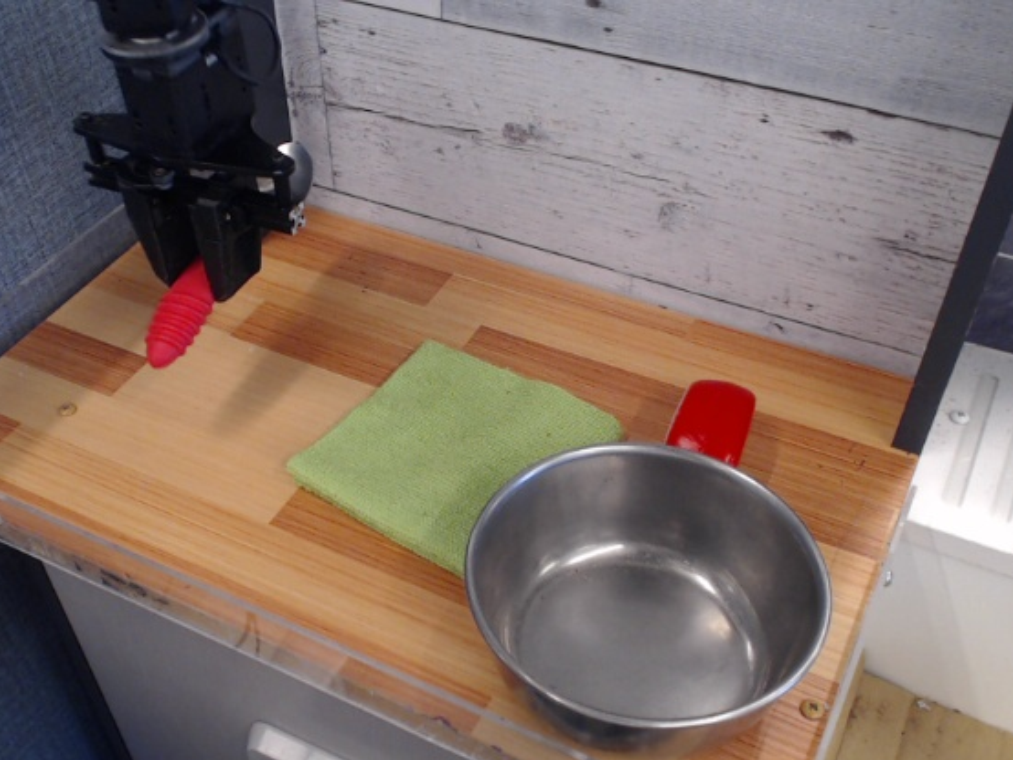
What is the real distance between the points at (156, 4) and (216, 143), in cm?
5.9
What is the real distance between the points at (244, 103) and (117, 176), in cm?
5.9
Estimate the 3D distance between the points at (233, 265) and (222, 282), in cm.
1.1
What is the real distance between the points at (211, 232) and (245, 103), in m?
0.055
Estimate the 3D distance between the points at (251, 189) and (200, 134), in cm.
2.9
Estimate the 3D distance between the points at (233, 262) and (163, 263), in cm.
3.8
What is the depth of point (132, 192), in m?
0.445
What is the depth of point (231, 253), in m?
0.445
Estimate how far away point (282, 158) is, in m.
0.421
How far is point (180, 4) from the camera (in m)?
0.392
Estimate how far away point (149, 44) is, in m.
0.394
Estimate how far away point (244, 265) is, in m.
0.469
